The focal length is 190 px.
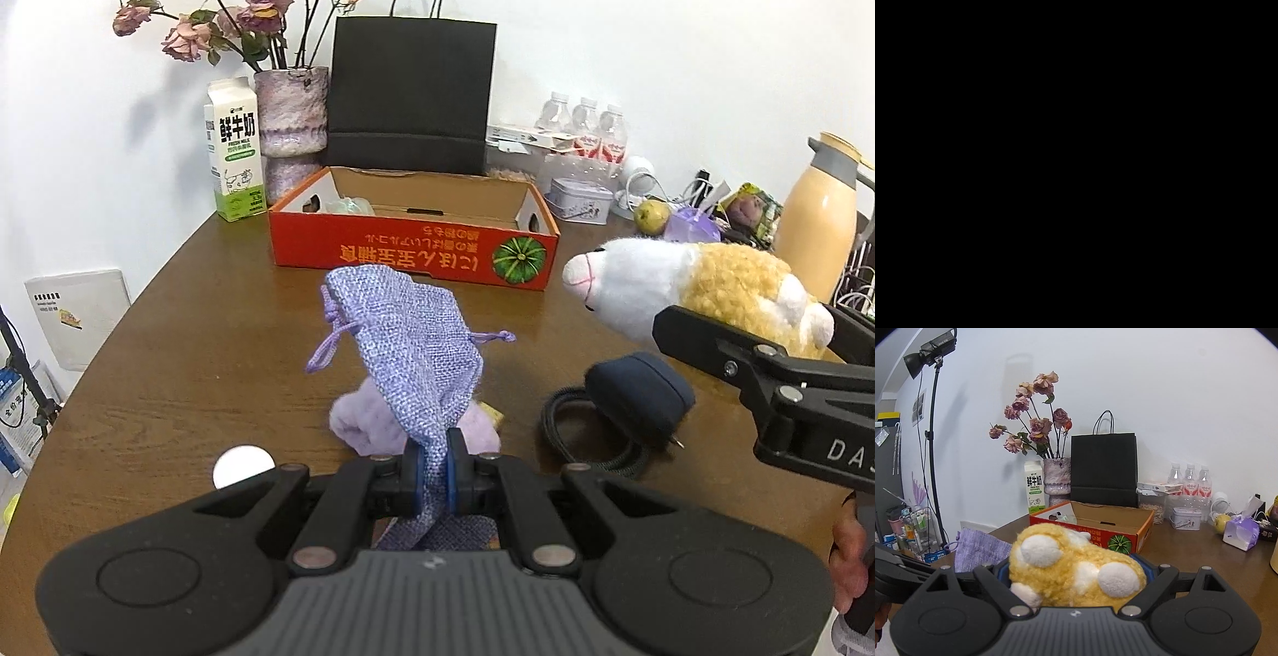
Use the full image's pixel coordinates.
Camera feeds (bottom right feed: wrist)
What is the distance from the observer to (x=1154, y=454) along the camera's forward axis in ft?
2.305

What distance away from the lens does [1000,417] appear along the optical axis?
95.2cm

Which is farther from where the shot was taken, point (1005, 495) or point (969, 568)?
point (1005, 495)

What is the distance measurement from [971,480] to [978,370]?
2.526ft

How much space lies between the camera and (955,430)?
111.6cm

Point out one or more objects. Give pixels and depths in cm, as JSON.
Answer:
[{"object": "yellow-and-white plush toy", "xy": [1076, 571], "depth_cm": 8.6}]

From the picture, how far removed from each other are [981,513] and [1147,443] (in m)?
1.056

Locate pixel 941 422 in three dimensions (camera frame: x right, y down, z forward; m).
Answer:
(-1.080, -0.595, 1.176)

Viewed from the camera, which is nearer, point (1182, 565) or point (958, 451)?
point (1182, 565)

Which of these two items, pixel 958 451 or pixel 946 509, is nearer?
pixel 958 451

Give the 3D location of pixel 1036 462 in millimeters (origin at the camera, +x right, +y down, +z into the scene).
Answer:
(-166, -121, 770)

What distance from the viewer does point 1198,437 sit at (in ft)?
2.030

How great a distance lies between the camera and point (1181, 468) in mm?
667

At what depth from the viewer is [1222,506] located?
1.833ft

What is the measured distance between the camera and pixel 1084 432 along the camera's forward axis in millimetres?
795

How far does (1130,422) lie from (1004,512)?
816 millimetres

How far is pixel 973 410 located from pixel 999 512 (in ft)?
2.276

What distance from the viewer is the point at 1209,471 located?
0.620m
